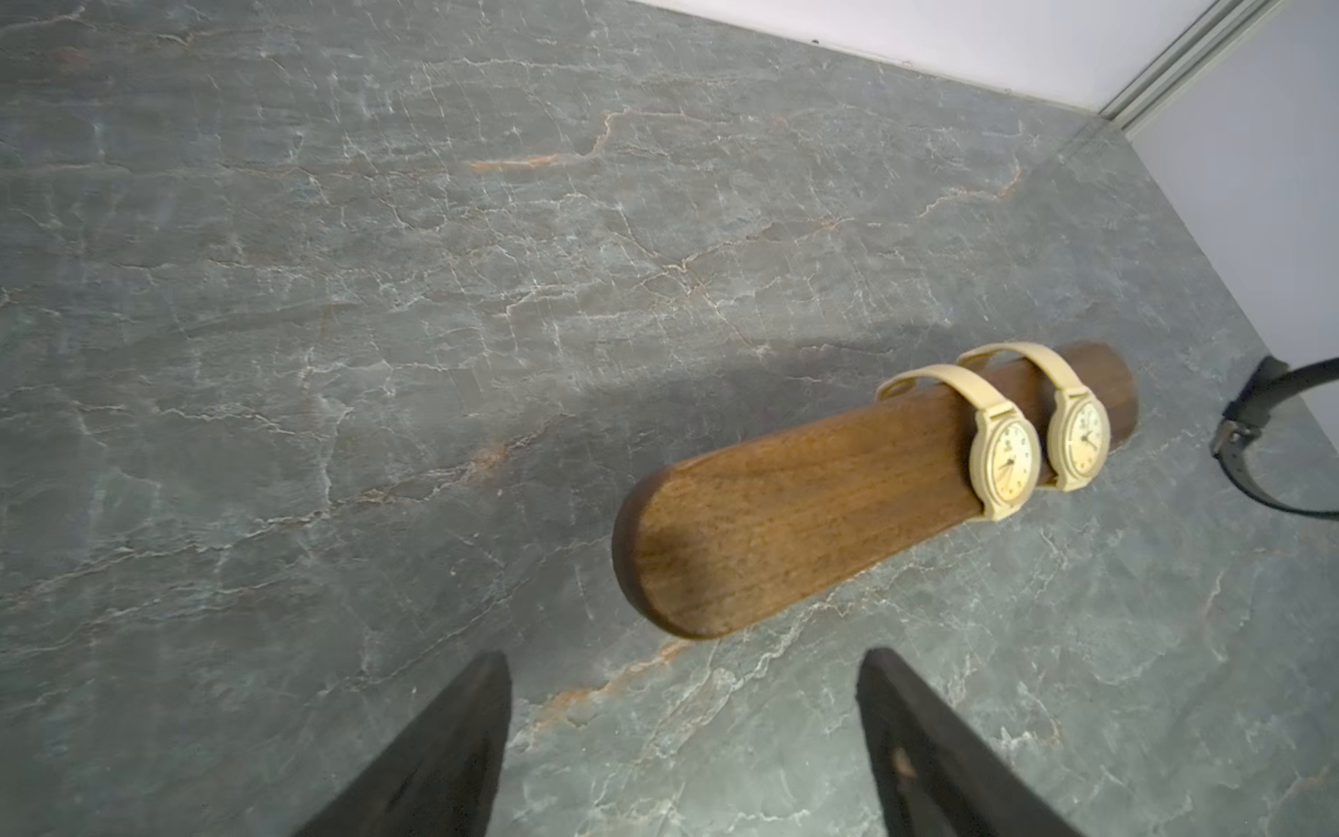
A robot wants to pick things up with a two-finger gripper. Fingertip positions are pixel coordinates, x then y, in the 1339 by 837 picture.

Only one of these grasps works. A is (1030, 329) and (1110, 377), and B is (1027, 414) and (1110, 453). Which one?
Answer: B

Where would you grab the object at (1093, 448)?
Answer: [[1003, 353], [1126, 484]]

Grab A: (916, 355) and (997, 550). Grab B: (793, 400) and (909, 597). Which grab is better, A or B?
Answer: B

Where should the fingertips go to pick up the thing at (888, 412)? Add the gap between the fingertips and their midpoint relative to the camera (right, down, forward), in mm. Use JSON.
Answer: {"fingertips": [[764, 423], [858, 606]], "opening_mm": 71, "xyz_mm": [51, 34, 179]}

